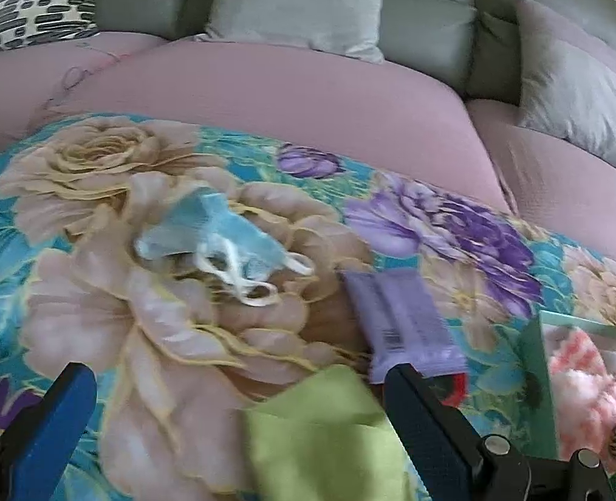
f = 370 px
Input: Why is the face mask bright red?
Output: The face mask isn't red; it's light blue with white ear loops.
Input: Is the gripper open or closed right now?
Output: It's open
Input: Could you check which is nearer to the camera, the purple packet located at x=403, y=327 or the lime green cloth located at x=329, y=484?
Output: lime green cloth
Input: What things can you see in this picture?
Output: I can see a face mask, a purple packet, a green cloth, a bin with something pink and white in it, a floral cover, and a sofa with cushions.
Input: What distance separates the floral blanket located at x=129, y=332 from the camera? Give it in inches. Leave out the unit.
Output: 8.2
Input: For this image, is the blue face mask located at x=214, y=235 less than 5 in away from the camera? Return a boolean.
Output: false
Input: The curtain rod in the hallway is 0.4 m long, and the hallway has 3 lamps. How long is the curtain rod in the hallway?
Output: 0.4 m
